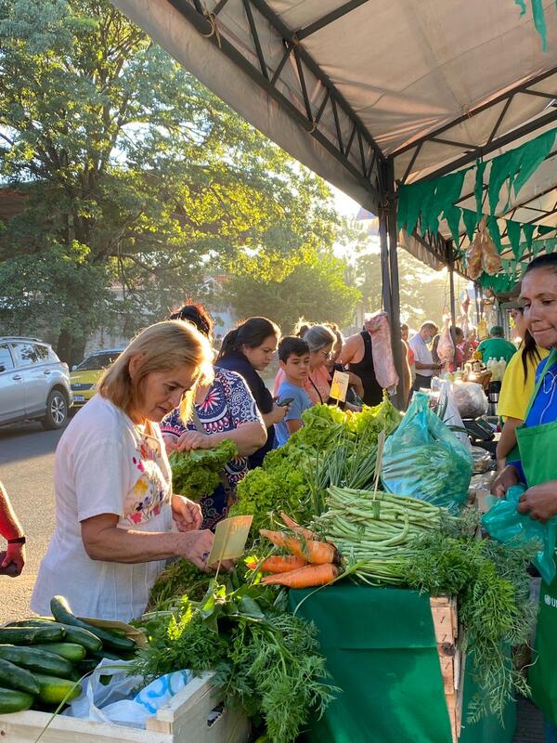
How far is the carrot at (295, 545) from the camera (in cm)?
215.2
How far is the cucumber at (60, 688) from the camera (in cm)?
168.8
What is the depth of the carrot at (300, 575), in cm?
208.0
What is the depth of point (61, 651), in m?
1.81
